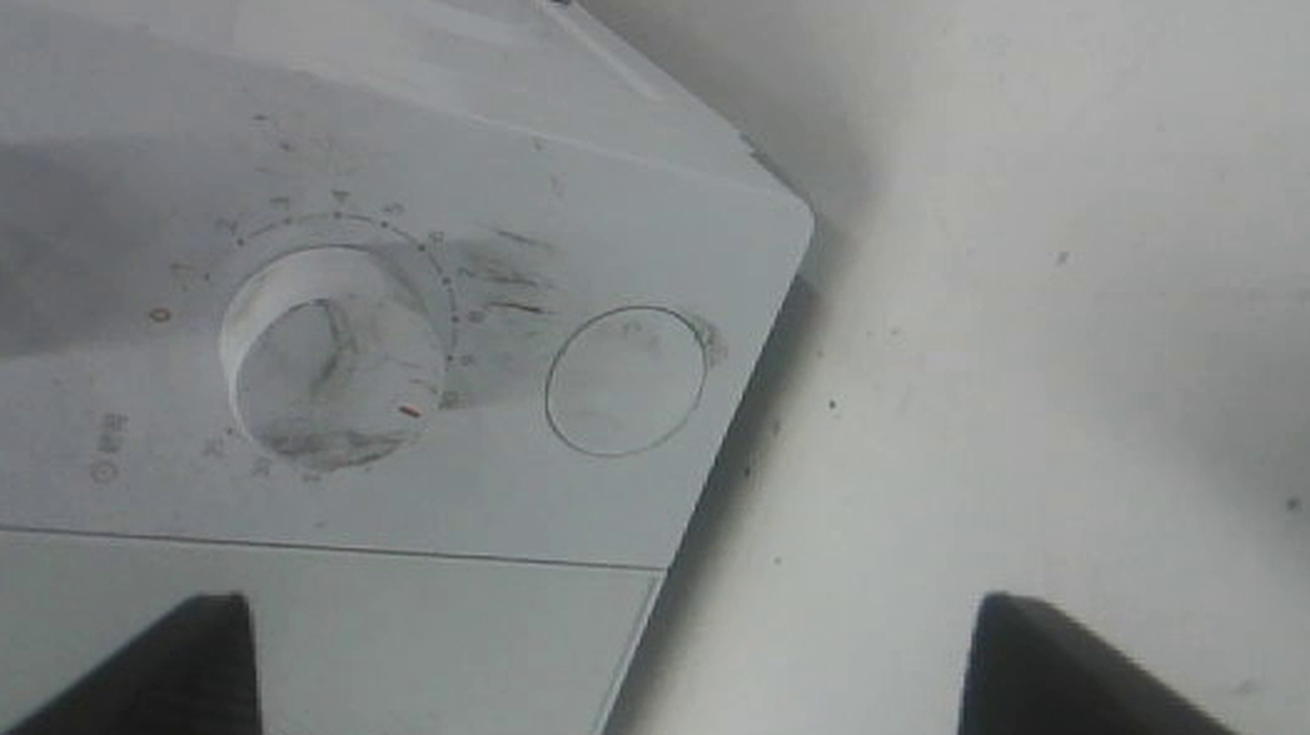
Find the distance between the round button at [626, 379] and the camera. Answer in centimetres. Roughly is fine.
26

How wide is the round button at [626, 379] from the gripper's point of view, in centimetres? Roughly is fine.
4

